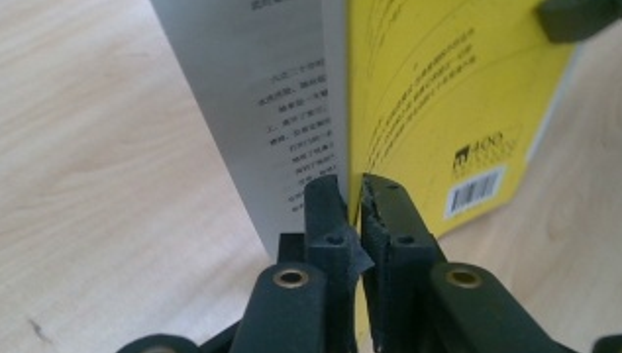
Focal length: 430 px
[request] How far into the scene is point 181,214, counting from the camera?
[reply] around 24.1 cm
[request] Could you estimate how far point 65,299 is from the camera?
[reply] around 21.0 cm
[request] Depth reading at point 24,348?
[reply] around 19.7 cm
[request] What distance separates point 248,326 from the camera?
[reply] around 6.1 cm
